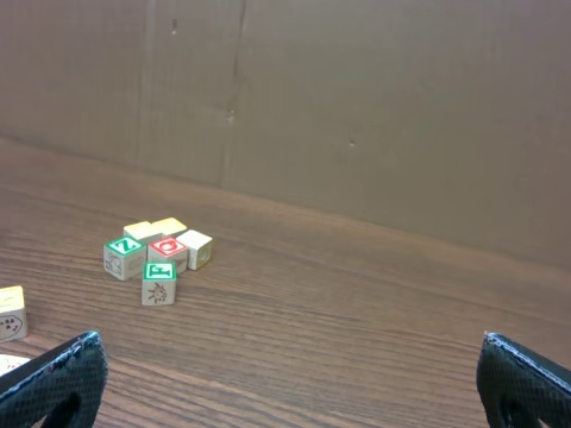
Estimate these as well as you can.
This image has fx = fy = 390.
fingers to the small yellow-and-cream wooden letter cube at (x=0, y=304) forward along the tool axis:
0.165m
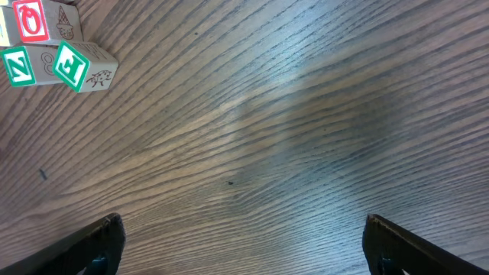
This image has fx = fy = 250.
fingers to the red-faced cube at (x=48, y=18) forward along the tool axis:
0.133m
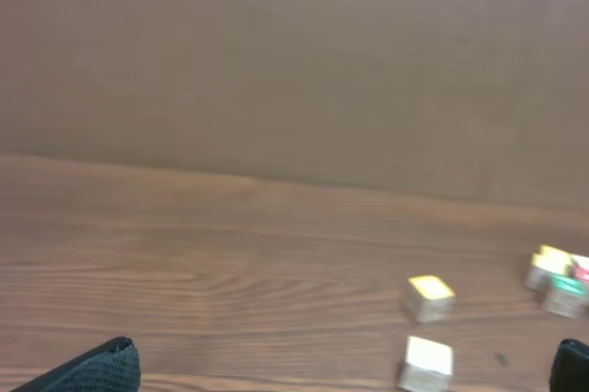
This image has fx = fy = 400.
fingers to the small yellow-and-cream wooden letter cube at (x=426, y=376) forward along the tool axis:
0.142m
